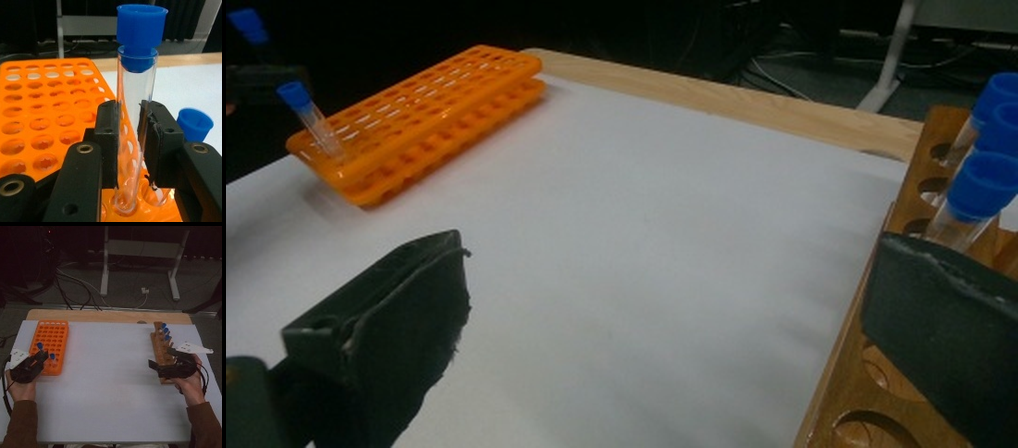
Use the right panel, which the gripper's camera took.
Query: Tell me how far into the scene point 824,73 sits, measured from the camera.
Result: About 66.2 inches.
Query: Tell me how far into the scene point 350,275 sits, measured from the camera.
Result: About 12.4 inches.
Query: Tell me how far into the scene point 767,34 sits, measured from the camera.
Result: About 74.6 inches.
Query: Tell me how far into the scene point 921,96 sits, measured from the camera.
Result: About 56.9 inches.
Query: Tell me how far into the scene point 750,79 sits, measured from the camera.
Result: About 68.4 inches.
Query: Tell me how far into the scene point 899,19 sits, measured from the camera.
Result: About 51.9 inches.
